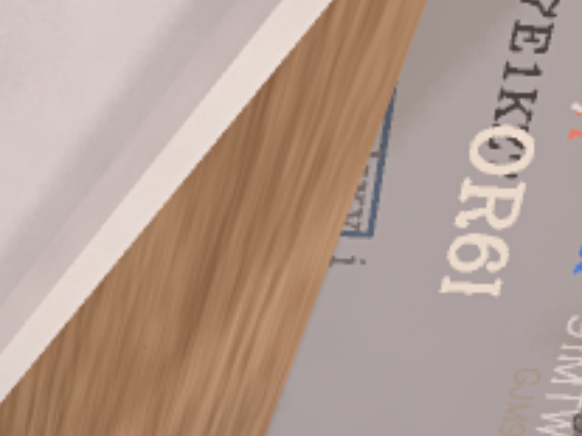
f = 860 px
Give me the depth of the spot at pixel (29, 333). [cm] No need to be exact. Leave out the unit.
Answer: 16
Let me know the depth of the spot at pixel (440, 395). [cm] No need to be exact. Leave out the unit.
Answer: 24
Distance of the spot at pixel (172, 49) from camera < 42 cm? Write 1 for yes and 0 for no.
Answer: 1
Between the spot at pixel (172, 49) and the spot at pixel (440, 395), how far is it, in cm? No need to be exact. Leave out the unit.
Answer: 12
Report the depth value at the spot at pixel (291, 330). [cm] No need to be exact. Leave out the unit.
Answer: 23
